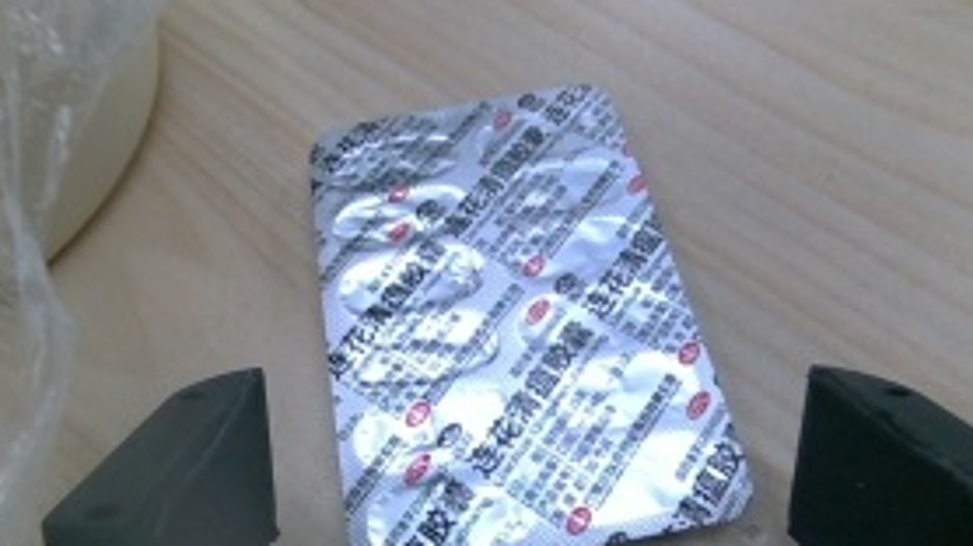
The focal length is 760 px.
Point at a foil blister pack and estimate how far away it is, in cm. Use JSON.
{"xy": [523, 330], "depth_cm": 11.9}
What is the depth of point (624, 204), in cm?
12.9
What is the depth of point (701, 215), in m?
0.137
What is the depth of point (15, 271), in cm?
8.5
